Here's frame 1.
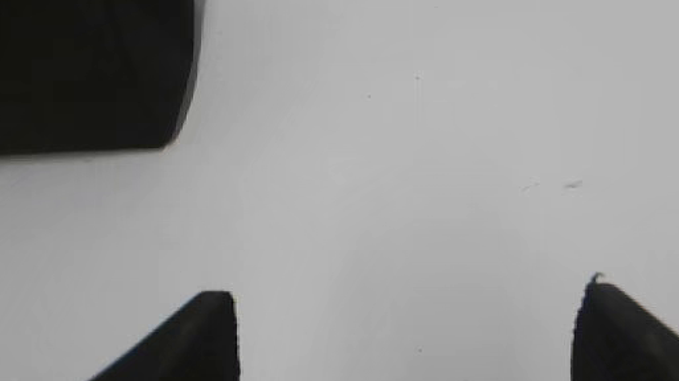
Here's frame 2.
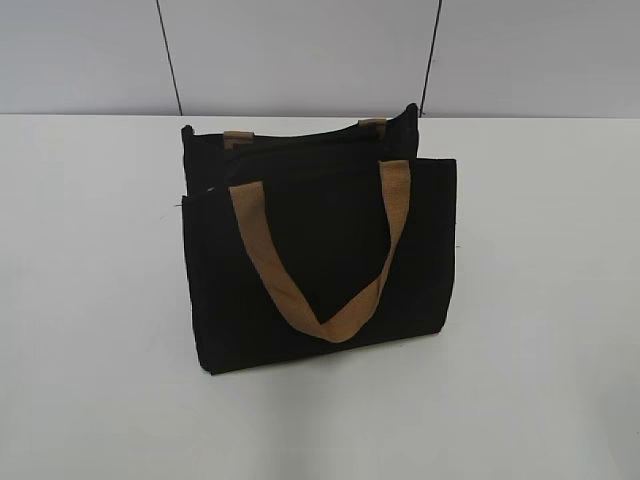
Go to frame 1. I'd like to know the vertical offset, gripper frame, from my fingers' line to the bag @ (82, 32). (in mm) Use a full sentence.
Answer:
In the end effector frame, the vertical misalignment between the approach axis and the bag @ (82, 32) is 18 mm up.
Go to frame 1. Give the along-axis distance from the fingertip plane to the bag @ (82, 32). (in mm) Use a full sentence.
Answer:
The approach depth from the fingertips to the bag @ (82, 32) is about 228 mm.
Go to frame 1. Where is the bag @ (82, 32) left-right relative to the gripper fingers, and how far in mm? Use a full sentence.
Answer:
Compared with the fingertips, the bag @ (82, 32) sits off to the side by 154 mm to the left.
